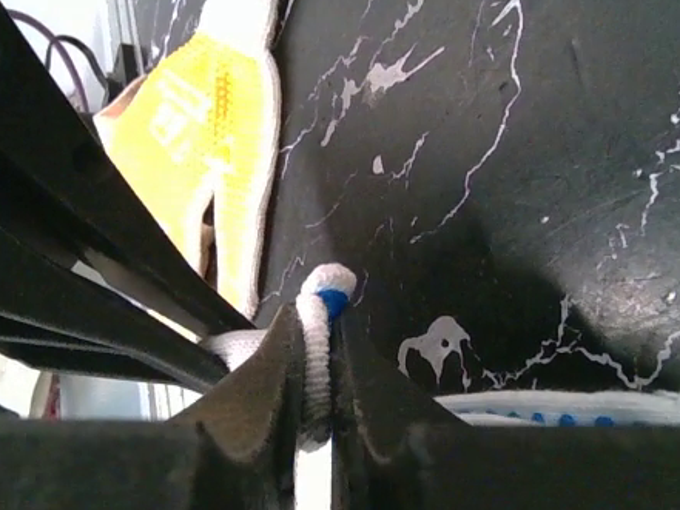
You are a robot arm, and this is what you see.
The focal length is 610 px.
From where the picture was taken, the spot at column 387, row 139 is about 173 mm away.
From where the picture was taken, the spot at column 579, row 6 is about 118 mm away.
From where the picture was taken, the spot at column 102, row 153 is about 141 mm away.
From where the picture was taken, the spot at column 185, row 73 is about 279 mm away.
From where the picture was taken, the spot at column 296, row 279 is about 220 mm away.
